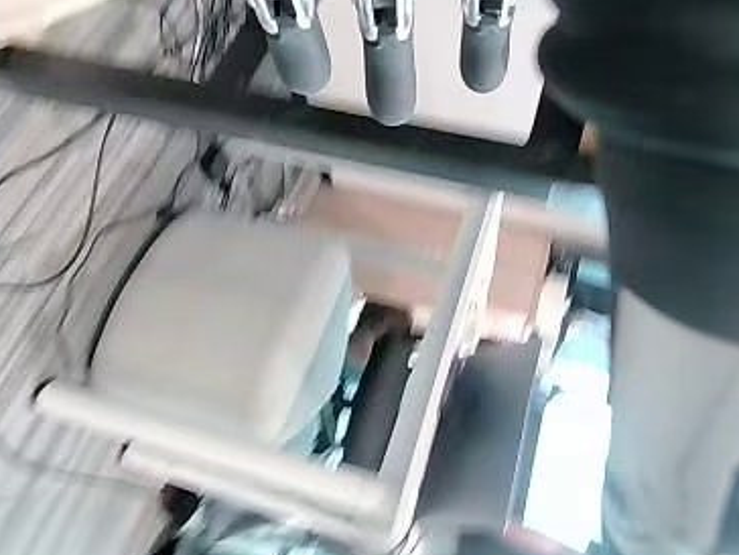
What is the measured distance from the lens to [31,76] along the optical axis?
0.302 meters

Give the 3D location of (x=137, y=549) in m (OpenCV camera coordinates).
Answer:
(-0.559, 0.651, 1.604)

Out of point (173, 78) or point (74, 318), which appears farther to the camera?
point (74, 318)

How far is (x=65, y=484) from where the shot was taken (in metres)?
1.278

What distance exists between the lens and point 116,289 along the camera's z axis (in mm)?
1202

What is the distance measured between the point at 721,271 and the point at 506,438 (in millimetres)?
994

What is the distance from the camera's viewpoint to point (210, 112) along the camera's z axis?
0.935ft

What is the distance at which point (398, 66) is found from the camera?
0.438ft

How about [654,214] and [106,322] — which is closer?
[654,214]

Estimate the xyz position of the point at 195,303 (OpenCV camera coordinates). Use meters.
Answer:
(-0.311, 0.043, 1.138)

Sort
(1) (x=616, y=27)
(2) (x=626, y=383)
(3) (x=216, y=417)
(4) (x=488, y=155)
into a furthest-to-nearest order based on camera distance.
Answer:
(3) (x=216, y=417) > (4) (x=488, y=155) > (2) (x=626, y=383) > (1) (x=616, y=27)

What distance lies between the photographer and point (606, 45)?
56 millimetres

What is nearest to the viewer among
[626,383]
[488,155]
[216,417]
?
[626,383]

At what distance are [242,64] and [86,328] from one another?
0.993 metres

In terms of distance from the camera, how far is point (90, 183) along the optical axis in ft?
3.548

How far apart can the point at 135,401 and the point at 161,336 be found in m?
0.114

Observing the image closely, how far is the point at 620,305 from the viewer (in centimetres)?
7.8

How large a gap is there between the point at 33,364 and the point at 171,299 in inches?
9.42

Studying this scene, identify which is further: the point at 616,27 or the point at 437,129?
the point at 437,129

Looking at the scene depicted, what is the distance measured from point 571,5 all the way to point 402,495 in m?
0.932

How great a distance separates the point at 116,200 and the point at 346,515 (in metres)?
0.680

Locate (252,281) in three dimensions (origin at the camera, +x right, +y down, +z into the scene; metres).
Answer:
(-0.216, 0.004, 1.165)

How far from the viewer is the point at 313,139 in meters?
0.275
